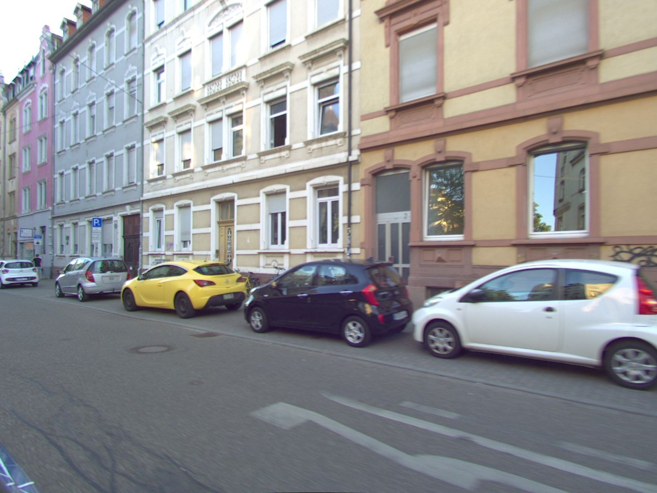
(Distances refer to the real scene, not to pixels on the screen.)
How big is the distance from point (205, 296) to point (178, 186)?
33.7 feet

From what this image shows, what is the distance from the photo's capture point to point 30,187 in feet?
108

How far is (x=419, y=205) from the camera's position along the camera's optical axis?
1112cm

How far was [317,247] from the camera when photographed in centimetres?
1367

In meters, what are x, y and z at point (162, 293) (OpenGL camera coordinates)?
(-4.42, -1.22, -10.82)

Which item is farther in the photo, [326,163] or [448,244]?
[326,163]

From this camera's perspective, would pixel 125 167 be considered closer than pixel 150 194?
No

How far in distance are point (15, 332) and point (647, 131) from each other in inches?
522

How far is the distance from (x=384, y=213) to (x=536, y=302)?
691cm

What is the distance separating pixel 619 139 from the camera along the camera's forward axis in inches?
328

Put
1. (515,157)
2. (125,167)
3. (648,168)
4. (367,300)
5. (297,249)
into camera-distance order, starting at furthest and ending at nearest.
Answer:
(125,167), (297,249), (515,157), (648,168), (367,300)

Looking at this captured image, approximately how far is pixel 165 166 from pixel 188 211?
9.26ft

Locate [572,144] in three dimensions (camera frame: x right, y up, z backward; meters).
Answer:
(5.39, 2.18, -9.19)

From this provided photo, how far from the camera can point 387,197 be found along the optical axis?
1226 centimetres

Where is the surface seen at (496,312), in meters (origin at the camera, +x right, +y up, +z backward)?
(2.31, -0.88, -5.71)

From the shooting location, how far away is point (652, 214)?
8.05 meters

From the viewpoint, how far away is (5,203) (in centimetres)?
3801

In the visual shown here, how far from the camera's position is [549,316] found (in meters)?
5.30

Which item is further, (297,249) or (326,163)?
(297,249)

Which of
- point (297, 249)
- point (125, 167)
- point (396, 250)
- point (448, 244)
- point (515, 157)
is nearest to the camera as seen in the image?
point (515, 157)

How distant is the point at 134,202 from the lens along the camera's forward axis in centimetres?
2109

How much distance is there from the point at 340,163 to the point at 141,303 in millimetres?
7093

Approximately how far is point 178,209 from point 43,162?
1944cm
